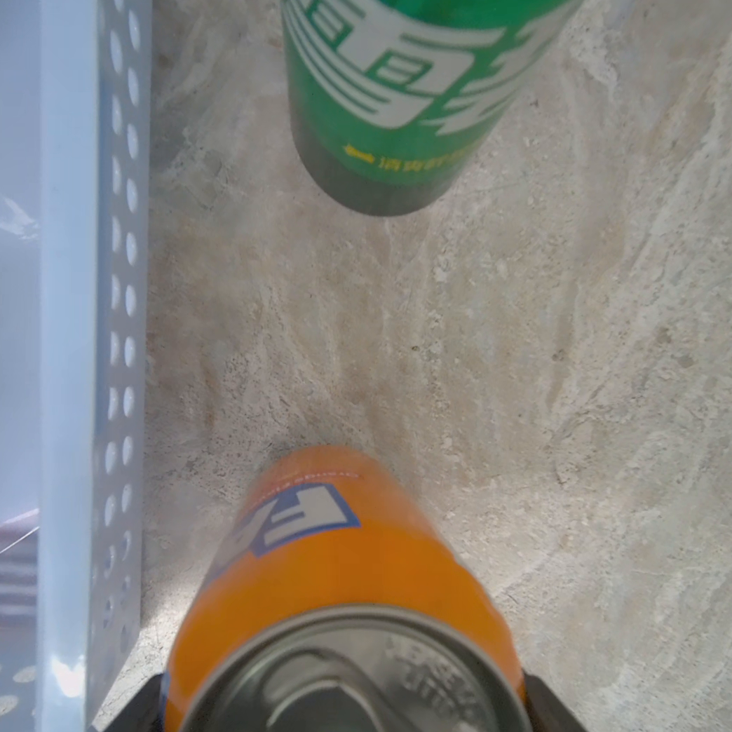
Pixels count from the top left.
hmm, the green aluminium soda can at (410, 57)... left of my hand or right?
right

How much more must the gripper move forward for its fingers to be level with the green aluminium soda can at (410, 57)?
approx. 4.2 cm

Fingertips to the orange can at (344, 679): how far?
approx. 3.5 cm

